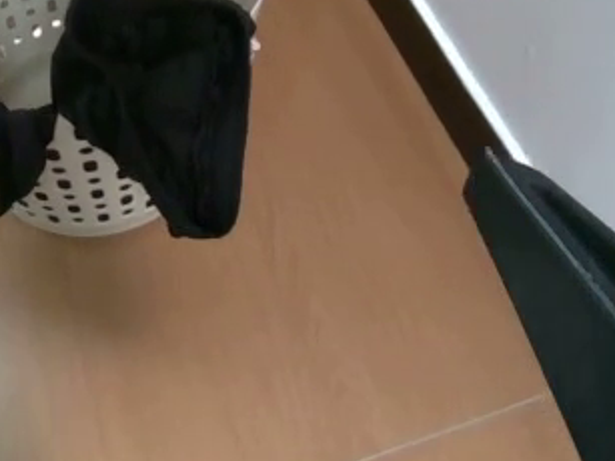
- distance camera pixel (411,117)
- About 100 centimetres from the camera.
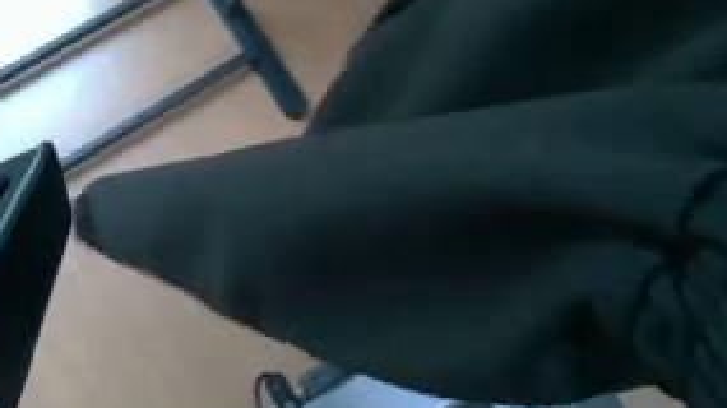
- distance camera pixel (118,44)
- About 129 centimetres from the camera.
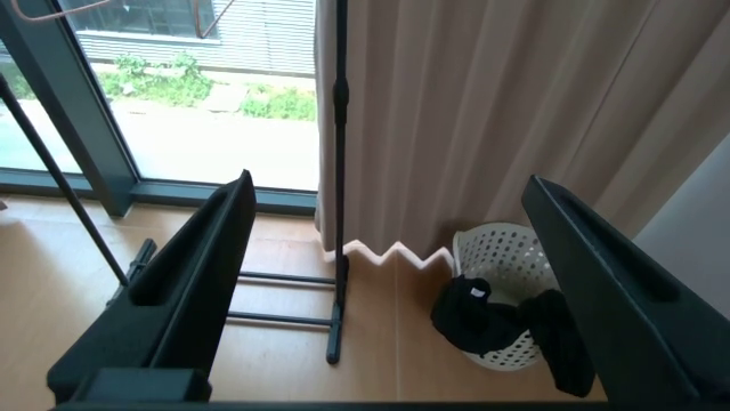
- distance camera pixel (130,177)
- About 160 centimetres from the camera.
